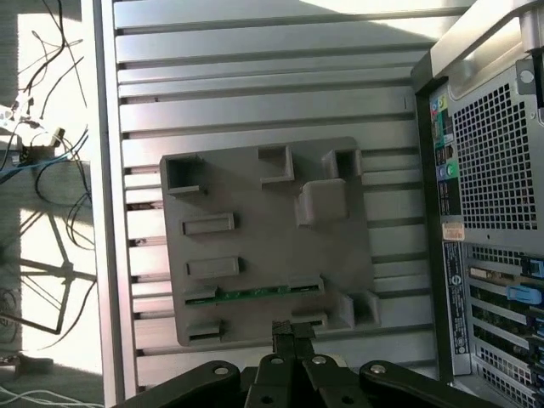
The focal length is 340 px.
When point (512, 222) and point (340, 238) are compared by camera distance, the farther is point (340, 238).
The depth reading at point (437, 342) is 35.5 cm.
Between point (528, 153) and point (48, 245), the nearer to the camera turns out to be point (528, 153).
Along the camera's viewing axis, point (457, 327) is 35.3 cm out.
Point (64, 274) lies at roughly 117.4 cm from the camera.
